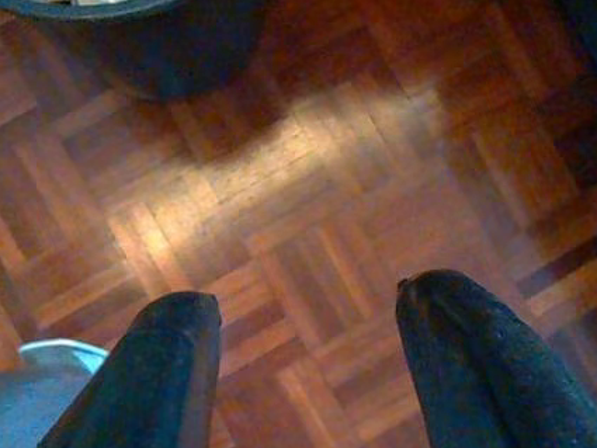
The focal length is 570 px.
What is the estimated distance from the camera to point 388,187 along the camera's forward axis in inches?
25.77

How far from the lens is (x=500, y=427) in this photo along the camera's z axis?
0.199 ft

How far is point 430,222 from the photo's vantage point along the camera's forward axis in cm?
65.4

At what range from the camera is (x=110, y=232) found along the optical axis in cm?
64.9

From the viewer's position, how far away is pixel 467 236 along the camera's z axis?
2.145ft

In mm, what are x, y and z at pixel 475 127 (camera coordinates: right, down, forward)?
(205, -111, 662)

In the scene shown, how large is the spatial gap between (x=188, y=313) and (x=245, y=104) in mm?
598

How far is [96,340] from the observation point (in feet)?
2.114

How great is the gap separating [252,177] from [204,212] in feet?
0.221

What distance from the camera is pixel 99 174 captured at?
653 millimetres

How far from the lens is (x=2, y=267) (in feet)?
2.130

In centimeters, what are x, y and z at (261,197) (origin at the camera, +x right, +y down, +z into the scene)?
(-4.1, -2.9, 65.1)

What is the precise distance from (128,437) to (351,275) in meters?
0.595

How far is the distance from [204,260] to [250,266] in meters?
0.053

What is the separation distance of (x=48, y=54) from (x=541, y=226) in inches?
23.58

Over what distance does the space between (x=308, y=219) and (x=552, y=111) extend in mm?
313

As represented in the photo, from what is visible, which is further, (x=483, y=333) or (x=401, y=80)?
(x=401, y=80)

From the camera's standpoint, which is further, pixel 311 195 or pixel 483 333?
pixel 311 195

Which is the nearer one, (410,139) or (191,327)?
(191,327)

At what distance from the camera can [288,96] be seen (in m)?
0.658

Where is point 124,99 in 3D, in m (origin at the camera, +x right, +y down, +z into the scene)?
(-0.197, -0.141, 0.656)
